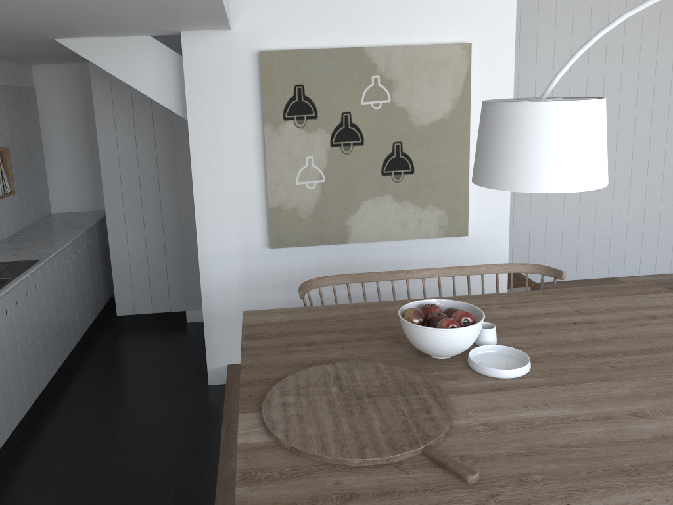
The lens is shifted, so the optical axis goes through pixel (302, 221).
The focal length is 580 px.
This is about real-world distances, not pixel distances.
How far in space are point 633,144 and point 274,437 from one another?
4.74 metres

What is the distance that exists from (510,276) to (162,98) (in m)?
2.35

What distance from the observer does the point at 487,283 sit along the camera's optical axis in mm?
3952

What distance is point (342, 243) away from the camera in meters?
3.75

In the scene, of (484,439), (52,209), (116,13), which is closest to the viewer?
(484,439)

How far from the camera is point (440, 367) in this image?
2.09 meters

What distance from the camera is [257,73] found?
3550 mm

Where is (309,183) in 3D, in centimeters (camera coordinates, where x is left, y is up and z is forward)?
(-4, 24, 365)

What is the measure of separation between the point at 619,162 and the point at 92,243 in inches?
184

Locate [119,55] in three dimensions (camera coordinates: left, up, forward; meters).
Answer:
(1.14, 1.03, 3.62)

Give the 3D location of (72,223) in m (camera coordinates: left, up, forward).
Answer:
(2.02, -0.02, 5.08)

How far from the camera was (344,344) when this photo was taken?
2.33 m

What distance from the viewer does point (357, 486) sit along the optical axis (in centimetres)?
147

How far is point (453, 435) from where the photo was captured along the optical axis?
167cm

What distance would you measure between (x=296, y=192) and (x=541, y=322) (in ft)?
5.60

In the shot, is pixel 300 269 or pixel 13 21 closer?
pixel 13 21

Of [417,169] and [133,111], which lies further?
[133,111]

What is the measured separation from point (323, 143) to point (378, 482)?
2421 mm

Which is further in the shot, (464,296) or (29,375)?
(29,375)

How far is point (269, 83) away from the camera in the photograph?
3.51 m

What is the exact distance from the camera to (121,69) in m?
3.63

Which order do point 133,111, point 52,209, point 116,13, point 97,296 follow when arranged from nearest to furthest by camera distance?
point 116,13 < point 133,111 < point 97,296 < point 52,209

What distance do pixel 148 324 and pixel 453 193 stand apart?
2884mm
